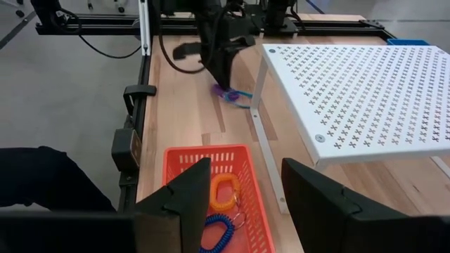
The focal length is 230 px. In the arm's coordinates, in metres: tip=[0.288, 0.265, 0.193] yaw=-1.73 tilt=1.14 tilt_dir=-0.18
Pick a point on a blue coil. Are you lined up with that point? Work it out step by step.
Blue coil: at (216, 218)
Going straight down, the gripper lands at: (234, 226)
Error right in the image: about -0.012 m
Error up in the image: about 0.058 m
Image right, in the arm's axes = (cos(yaw), sin(yaw)) = (cos(-1.73), sin(-1.73)) = (-0.159, -0.987)
Image up, in the arm's axes = (-sin(yaw), cos(yaw)) = (0.987, -0.159)
Move = error right * image right + error up * image up = -0.012 * (-0.159, -0.987) + 0.058 * (0.987, -0.159) = (0.059, 0.003) m
Goal = tip + move = (0.288, 0.265) + (0.059, 0.003) = (0.347, 0.268) m
Length of the move = sqrt(0.059^2 + 0.003^2) = 0.059 m
Lined up (within 0.02 m)? 0.059 >= 0.02, so no
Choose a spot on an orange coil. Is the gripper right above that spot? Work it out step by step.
Orange coil: at (226, 206)
Going straight down, the gripper lands at: (234, 226)
Error right in the image: about 0.000 m
Error up in the image: about 0.074 m
Image right, in the arm's axes = (cos(yaw), sin(yaw)) = (cos(-1.73), sin(-1.73)) = (-0.159, -0.987)
Image up, in the arm's axes = (-sin(yaw), cos(yaw)) = (0.987, -0.159)
Move = error right * image right + error up * image up = 0.000 * (-0.159, -0.987) + 0.074 * (0.987, -0.159) = (0.073, -0.012) m
Goal = tip + move = (0.288, 0.265) + (0.073, -0.012) = (0.361, 0.253) m
Length of the move = sqrt(0.073^2 + (-0.012)^2) = 0.074 m
Lined up (within 0.02 m)? 0.074 >= 0.02, so no
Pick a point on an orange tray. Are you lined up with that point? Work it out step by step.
Orange tray: at (230, 157)
Going straight down, the gripper lands at: (234, 226)
Error right in the image: about 0.004 m
Error up in the image: about 0.132 m
Image right, in the arm's axes = (cos(yaw), sin(yaw)) = (cos(-1.73), sin(-1.73)) = (-0.159, -0.987)
Image up, in the arm's axes = (-sin(yaw), cos(yaw)) = (0.987, -0.159)
Move = error right * image right + error up * image up = 0.004 * (-0.159, -0.987) + 0.132 * (0.987, -0.159) = (0.130, -0.025) m
Goal = tip + move = (0.288, 0.265) + (0.130, -0.025) = (0.418, 0.240) m
Length of the move = sqrt(0.130^2 + (-0.025)^2) = 0.132 m
Lined up (within 0.02 m)? 0.132 >= 0.02, so no
